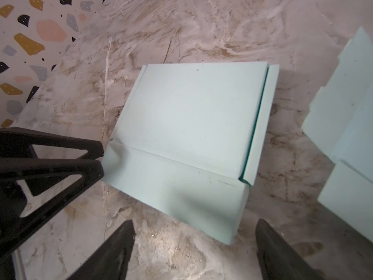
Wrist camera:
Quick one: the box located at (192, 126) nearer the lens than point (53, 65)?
Yes
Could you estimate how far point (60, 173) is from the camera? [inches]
Around 4.9 in
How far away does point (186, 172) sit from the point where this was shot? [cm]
Around 12.8 cm
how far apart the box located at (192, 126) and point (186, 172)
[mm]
Around 38 mm
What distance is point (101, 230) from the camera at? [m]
Around 0.203 m
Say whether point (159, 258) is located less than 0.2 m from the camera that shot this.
Yes
